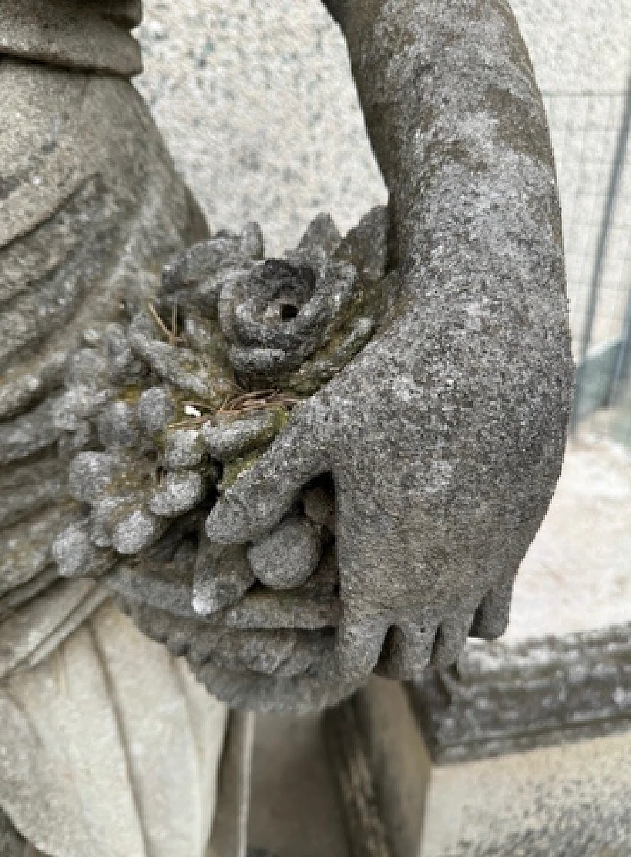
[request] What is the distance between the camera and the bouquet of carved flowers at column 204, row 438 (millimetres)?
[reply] 463 millimetres
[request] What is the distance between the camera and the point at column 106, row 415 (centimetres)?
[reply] 51.4 centimetres
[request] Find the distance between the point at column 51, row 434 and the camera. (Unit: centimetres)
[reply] 54.4 centimetres
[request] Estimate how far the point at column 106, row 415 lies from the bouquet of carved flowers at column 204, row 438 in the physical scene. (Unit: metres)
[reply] 0.074 metres
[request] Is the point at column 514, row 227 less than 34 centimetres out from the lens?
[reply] no
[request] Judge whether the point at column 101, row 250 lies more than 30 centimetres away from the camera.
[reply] yes
